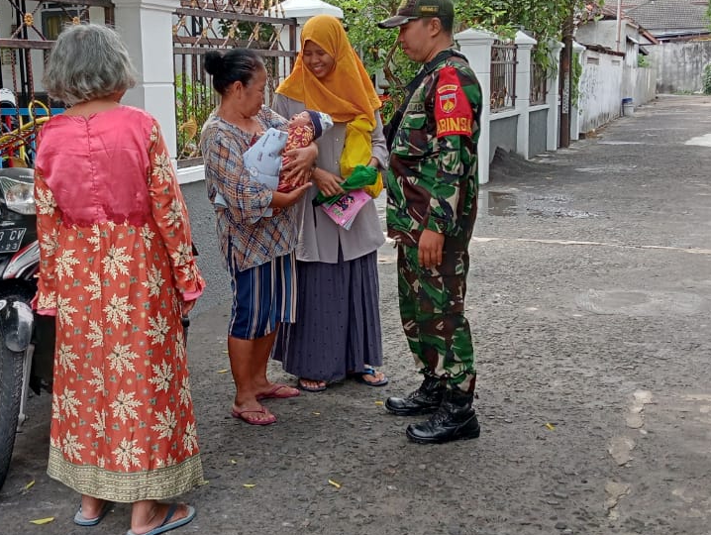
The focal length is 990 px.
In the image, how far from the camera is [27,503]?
339 cm

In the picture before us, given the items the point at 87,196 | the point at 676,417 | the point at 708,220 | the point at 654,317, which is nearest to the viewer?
the point at 87,196

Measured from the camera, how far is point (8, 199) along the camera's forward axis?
352cm

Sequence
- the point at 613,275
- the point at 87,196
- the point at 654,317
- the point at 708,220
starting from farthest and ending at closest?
1. the point at 708,220
2. the point at 613,275
3. the point at 654,317
4. the point at 87,196

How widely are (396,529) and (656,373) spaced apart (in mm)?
2162

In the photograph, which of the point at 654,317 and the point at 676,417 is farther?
the point at 654,317

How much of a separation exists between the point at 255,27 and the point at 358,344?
112 inches

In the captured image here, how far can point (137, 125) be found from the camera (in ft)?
9.86

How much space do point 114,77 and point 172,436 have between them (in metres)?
1.15

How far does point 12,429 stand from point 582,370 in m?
2.81

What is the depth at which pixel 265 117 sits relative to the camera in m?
4.19

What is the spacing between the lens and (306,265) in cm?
442

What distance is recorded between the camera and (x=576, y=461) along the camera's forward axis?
12.6 feet

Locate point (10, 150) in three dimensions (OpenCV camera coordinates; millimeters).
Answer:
(-1584, -539, 4435)

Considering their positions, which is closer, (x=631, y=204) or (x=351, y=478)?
(x=351, y=478)

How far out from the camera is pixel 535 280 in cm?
704

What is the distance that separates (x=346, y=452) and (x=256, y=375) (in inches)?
24.8

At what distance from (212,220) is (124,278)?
10.0 ft

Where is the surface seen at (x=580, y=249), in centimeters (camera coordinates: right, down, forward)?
(182, -15, 825)

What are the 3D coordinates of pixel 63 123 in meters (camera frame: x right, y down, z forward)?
(-0.90, -0.45, 3.00)

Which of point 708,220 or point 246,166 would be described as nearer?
point 246,166

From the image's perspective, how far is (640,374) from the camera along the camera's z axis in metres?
4.90

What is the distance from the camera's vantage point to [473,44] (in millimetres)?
12270
